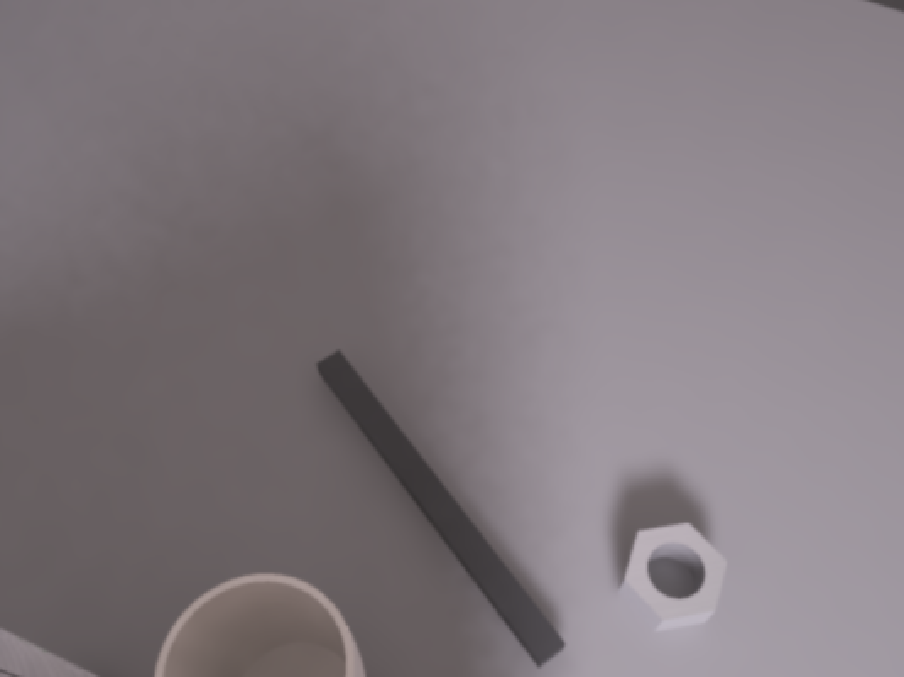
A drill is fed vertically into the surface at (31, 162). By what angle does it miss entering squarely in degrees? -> 0
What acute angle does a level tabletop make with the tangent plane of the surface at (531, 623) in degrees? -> 0
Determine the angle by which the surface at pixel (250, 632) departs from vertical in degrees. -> 5
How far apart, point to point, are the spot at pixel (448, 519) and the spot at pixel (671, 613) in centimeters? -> 10
